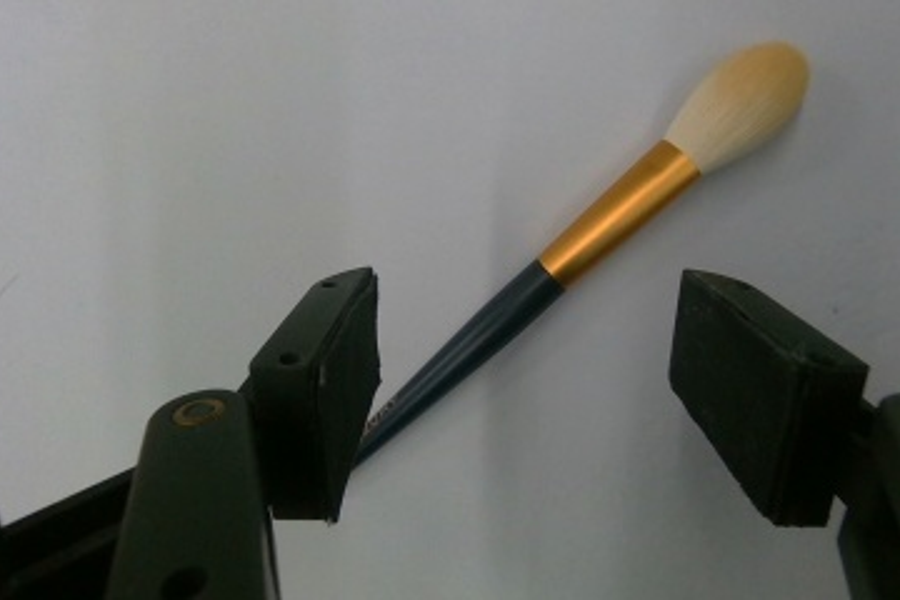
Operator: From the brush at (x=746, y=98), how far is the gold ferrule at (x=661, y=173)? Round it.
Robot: My estimate is 1 inch.
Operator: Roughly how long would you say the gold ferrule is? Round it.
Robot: Roughly 2 inches.
